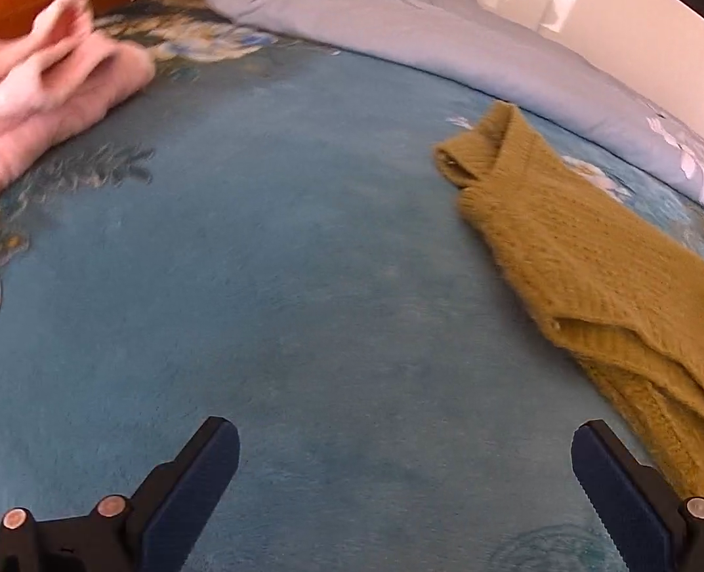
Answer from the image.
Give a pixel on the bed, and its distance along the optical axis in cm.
(277, 300), 19.6 centimetres
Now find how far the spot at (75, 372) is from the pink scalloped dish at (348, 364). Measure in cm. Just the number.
no pink scalloped dish in this image
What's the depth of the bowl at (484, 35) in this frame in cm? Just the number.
not visible
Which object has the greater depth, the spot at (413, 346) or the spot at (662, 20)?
spot at (662, 20)
